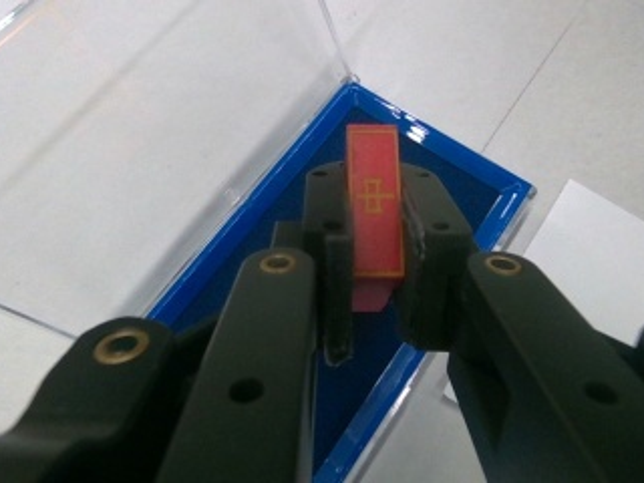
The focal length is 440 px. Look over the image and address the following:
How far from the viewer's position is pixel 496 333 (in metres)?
0.066

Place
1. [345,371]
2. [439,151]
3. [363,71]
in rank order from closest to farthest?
1. [345,371]
2. [439,151]
3. [363,71]

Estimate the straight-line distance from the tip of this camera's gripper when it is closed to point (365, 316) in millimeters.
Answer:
48

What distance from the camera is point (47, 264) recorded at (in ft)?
0.572

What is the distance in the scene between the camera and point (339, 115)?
0.170 m

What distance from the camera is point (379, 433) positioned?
0.450ft

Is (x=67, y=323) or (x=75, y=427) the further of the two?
(x=67, y=323)

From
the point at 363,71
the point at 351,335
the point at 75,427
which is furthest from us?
the point at 363,71

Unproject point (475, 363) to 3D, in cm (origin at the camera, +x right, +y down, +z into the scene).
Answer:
(2.9, 2.3, 8.0)

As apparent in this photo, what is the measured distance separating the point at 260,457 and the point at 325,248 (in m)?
0.046

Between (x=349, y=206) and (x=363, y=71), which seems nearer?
(x=349, y=206)

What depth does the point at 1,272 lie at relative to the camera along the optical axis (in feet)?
0.572

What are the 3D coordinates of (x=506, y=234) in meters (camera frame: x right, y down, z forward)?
(0.066, -0.003, 0.154)

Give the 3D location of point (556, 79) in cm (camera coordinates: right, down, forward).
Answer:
(10.4, -7.2, 19.0)

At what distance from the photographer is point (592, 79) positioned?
18.9 cm

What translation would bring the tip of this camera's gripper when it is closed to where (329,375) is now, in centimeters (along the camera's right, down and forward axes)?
(-0.6, 4.7, 3.2)

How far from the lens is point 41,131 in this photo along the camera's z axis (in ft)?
0.638

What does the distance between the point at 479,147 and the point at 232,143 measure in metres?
0.104

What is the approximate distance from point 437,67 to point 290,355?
175 mm

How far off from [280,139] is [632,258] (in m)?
0.147

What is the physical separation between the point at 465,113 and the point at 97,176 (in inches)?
6.24

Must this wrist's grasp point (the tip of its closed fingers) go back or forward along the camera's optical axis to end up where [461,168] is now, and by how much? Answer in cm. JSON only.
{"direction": "forward", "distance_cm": 5.4}

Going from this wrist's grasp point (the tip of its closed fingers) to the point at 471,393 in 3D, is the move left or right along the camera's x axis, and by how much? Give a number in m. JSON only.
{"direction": "right", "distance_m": 0.019}

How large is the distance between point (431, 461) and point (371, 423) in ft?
0.093

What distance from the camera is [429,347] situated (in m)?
0.092

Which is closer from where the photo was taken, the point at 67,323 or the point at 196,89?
the point at 67,323

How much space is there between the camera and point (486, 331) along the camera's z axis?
0.070m
